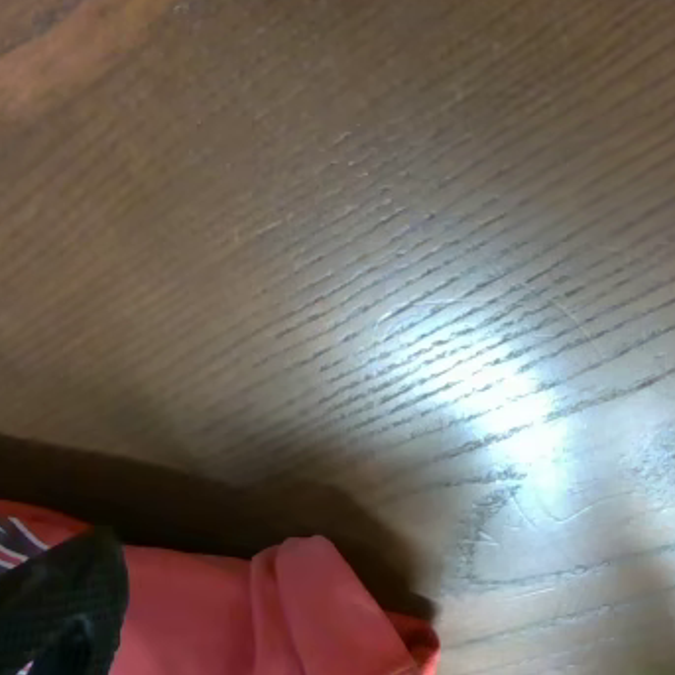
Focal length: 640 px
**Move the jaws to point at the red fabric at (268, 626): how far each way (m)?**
0.058 metres to the left, 0.110 metres down

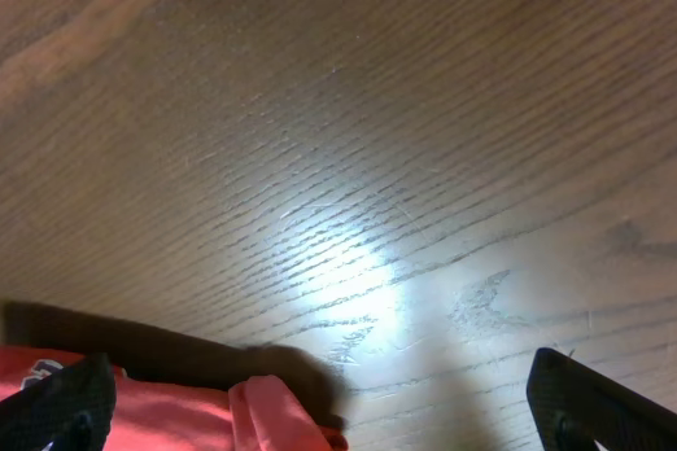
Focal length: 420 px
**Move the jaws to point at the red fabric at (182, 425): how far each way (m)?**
0.078 metres to the left, 0.128 metres down

